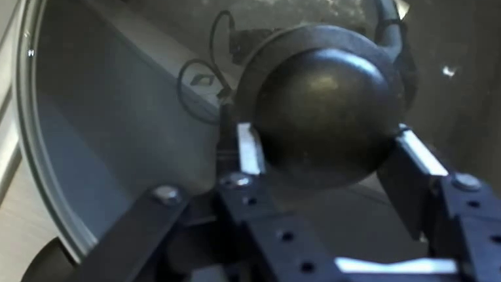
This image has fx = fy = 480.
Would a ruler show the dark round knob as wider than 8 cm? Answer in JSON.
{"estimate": false}
